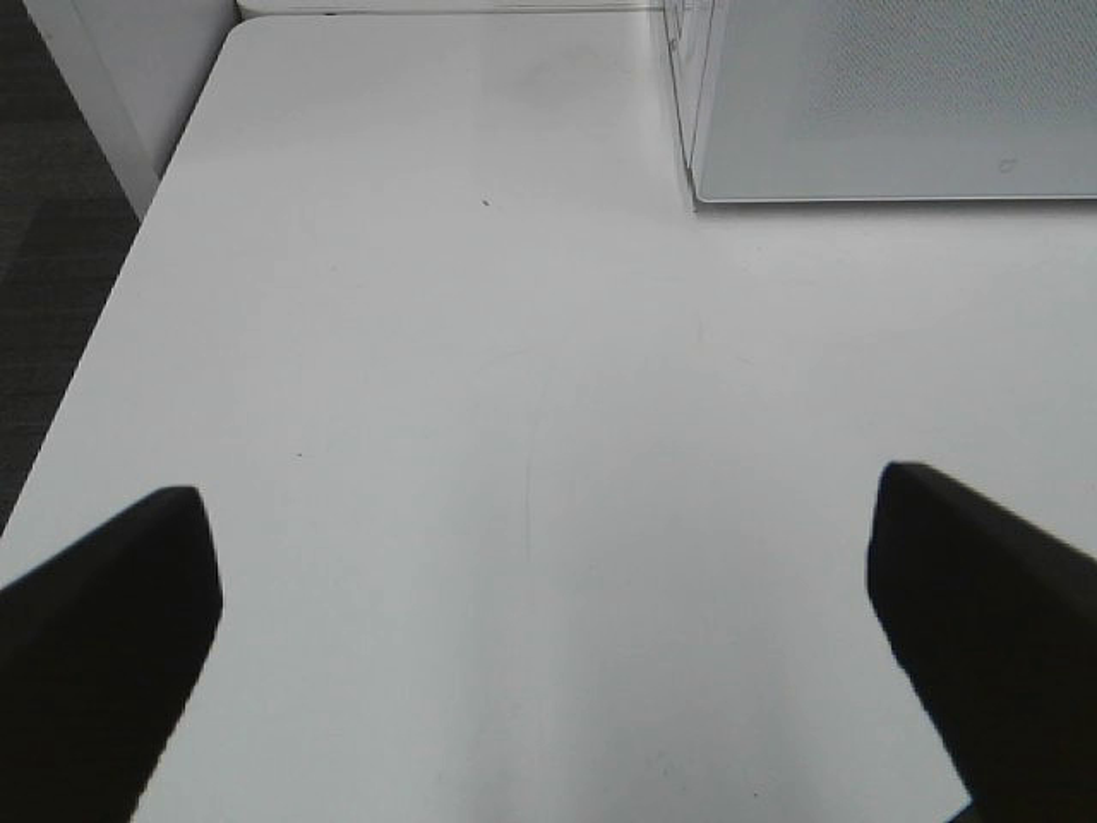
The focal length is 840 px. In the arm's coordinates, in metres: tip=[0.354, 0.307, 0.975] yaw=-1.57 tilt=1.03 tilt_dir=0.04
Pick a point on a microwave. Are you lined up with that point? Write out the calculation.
Microwave: pixel (813, 98)
Where the gripper would land if lowered straight down: below the image
Offset right in the image ~ 0.138 m
Offset up in the image ~ 0.347 m
Image right, in the arm's axes = (cos(yaw), sin(yaw)) = (cos(-1.57), sin(-1.57)) = (0.001, -1.000)
Image up, in the arm's axes = (-sin(yaw), cos(yaw)) = (1.000, 0.001)
Move = offset right * image right + offset up * image up = 0.138 * (0.001, -1.000) + 0.347 * (1.000, 0.001) = (0.347, -0.138) m
New position = tip + move = (0.354, 0.307) + (0.347, -0.138) = (0.701, 0.169) m
Length of the move = sqrt(0.347**2 + (-0.138)**2) = 0.373 m
Lined up (within 0.02 m)? 0.373 >= 0.02, so no
